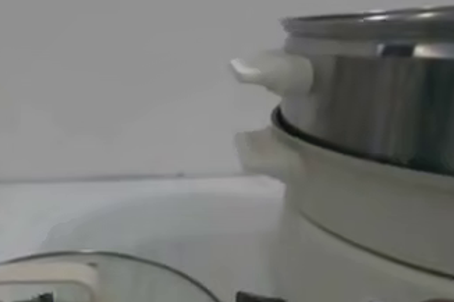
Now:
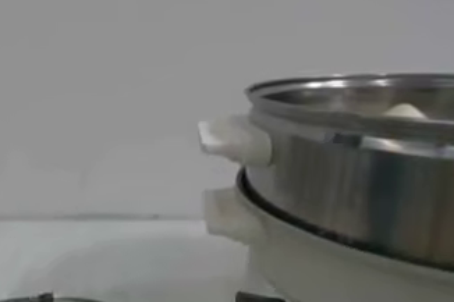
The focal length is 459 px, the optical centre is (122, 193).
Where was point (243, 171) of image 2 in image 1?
[278, 111]
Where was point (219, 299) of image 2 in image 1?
[254, 253]
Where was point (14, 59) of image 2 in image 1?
[31, 15]
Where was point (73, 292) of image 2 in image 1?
[101, 247]
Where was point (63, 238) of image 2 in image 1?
[86, 198]
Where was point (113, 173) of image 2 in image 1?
[135, 131]
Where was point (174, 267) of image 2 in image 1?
[202, 222]
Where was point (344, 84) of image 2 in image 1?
[382, 17]
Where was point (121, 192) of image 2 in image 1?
[144, 151]
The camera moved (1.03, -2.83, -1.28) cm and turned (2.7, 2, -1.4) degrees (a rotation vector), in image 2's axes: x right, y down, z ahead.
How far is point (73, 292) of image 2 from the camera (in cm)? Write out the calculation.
Same point in image 1: (101, 247)
Lens distortion: small
Without the rotation = (101, 247) rotated by (-2.7, -2, 1.4) degrees = (83, 268)
Shift in y = 268 - 292 = -24 px
Pixels from centre = 268 - 193 = 75 px
Depth = (focal length × move down - pixels from centre × move ahead) / shift = (459 × (-2.83) - 75 × (-1.28)) / (-24) = (-1298.97 - (-96)) / (-24) = -1202.97 / (-24) = 50.1 cm
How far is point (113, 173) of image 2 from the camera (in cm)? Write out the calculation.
Same point in image 1: (135, 131)
Lens distortion: small
Without the rotation = (135, 131) rotated by (-2.7, -2, 1.4) degrees = (120, 153)
Shift in y = 153 - 173 = -20 px
Pixels from centre = 153 - 193 = -40 px
Depth = (focal length × move down - pixels from centre × move ahead) / shift = (459 × (-2.83) - (-40) × (-1.28)) / (-20) = (-1298.97 - 51.2) / (-20) = -1350.17 / (-20) = 67.5 cm
